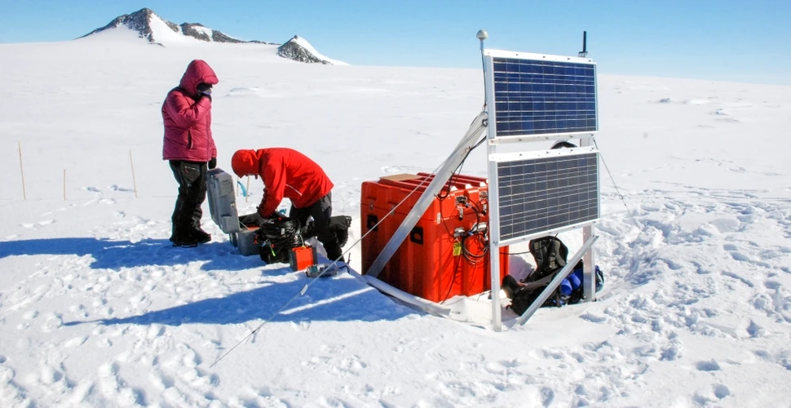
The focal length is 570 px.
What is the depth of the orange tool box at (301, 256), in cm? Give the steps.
Edges: (289, 258), (317, 258)
Physical size: about 27.0 cm
Size in pixels = 317 - 289 = 28 px
Distance = focal length * physical size / size in pixels = 570 * 27.0 / 28 = 549.6 cm
